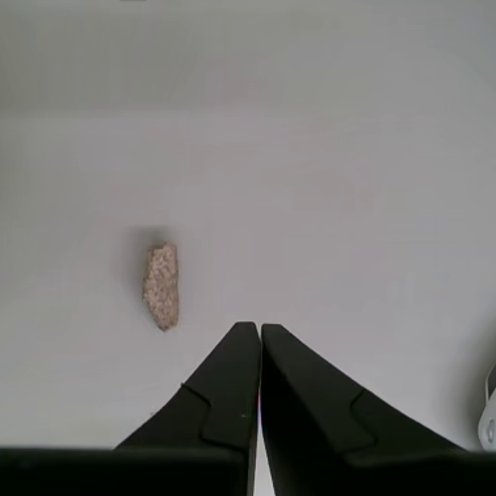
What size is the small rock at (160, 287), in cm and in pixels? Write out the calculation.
Actual size ≈ 6.7 cm
Opposite edges: (159, 247), (162, 330)
Size in pixels = √((162 − 159)² + (330 − 247)²) = 83 px
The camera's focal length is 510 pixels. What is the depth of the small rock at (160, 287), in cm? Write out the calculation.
Depth = focal length × actual size ÷ size in pixels = 510 × 6.7 ÷ 83 = 41.2 cm
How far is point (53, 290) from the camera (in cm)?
40.8
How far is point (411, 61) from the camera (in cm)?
48.2
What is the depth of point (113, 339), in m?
0.413
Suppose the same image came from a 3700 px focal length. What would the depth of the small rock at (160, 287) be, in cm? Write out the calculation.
Depth = focal length × actual size ÷ size in pixels = 3700 × 6.7 ÷ 83 = 298.7 cm
